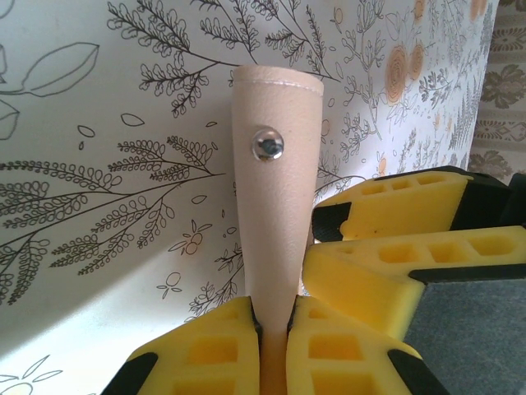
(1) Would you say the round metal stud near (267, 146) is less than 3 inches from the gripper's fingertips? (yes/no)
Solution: yes
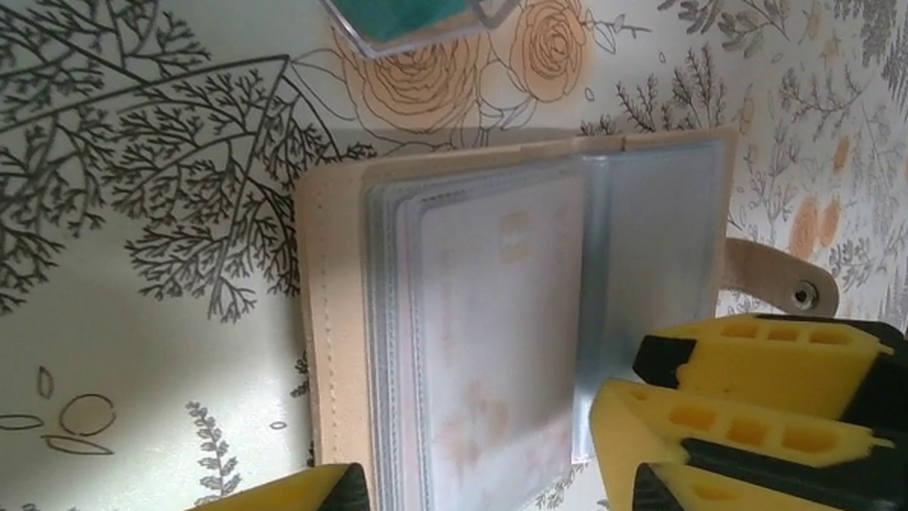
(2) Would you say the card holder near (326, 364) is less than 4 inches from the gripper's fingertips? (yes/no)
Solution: yes
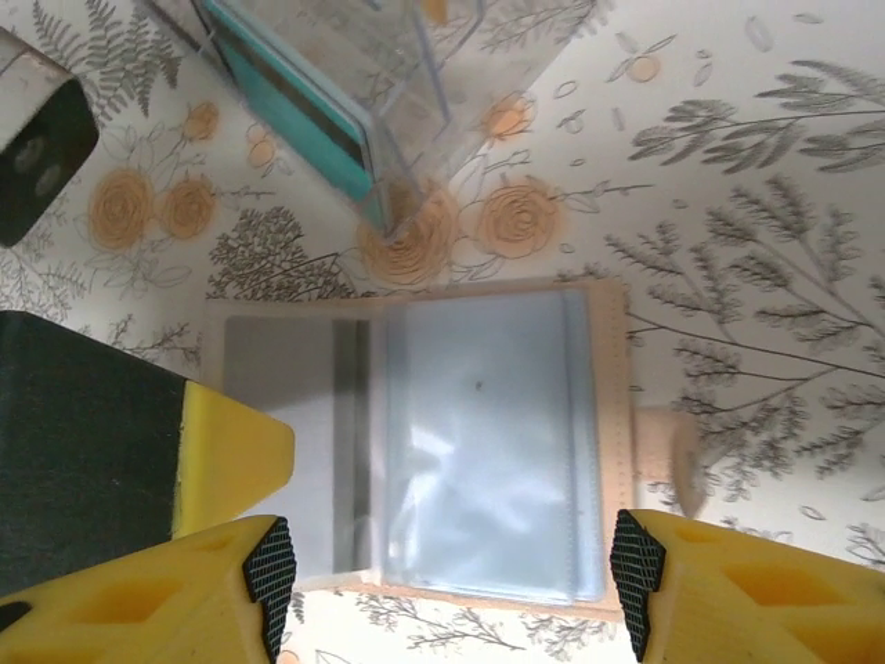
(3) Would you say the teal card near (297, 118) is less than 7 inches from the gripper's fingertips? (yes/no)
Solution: yes
